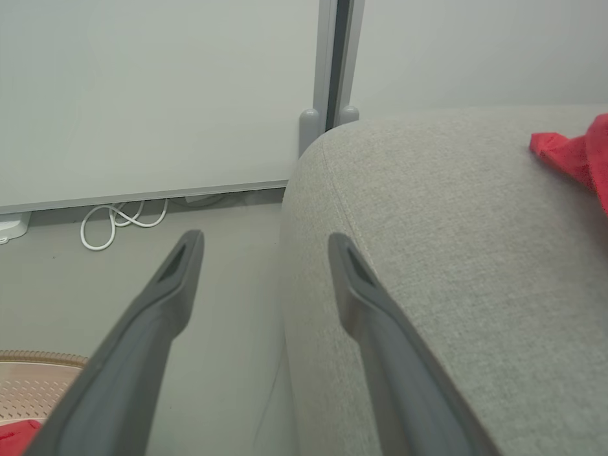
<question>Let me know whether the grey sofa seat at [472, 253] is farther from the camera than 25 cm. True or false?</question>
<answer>false</answer>
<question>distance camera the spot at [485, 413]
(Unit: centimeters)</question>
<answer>about 13.4 cm</answer>
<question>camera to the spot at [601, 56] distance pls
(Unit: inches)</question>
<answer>about 26.2 in</answer>
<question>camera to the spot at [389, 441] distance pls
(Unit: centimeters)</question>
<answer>about 6.3 cm</answer>
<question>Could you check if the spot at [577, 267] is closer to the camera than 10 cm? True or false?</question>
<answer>false</answer>
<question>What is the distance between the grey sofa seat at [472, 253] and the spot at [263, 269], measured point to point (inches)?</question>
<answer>about 19.2 in</answer>
